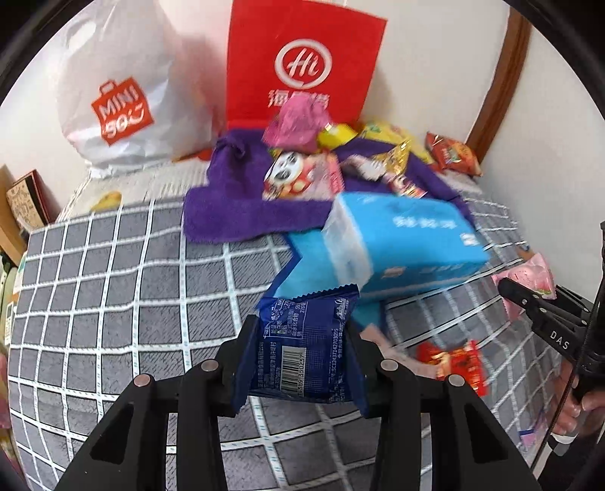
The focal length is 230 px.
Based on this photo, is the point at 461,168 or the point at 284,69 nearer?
the point at 284,69

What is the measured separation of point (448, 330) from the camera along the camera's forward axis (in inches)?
7.30

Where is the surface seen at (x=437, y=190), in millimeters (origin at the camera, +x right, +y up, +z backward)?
(218, 113, -304)

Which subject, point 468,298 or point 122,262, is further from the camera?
point 468,298

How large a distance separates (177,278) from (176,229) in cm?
5.7

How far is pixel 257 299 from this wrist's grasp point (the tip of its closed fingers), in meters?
0.062

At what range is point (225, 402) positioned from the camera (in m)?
0.061

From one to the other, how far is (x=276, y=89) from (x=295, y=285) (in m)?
0.297

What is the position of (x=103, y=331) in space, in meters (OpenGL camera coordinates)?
(-0.163, -0.057, -0.138)

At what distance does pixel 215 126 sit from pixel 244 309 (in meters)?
0.322

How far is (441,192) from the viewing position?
0.976 ft

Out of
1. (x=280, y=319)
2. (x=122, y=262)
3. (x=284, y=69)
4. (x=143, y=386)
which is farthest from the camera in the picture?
(x=284, y=69)

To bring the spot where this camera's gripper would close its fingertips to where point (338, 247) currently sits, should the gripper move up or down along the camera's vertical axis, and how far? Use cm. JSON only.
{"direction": "up", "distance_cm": 4.7}

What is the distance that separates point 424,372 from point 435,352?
0.074 feet

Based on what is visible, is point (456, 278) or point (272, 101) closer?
point (456, 278)

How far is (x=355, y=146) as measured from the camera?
1.187 ft

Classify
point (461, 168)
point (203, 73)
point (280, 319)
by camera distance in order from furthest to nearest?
point (461, 168), point (203, 73), point (280, 319)

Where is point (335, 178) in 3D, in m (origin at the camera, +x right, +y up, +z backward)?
(0.042, 0.094, -0.246)

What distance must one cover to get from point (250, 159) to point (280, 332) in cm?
28.1

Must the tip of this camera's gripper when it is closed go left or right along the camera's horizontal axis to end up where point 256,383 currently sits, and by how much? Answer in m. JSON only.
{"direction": "left", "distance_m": 0.019}

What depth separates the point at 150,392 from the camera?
0.189ft

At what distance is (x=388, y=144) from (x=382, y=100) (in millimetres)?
149

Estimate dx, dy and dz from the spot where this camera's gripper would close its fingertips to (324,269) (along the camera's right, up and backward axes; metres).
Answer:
(0.024, 0.029, -0.079)

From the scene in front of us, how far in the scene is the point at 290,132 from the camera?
205 mm

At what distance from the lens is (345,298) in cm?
10.8

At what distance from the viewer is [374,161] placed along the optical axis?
1.064 ft

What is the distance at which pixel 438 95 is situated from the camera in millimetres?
391
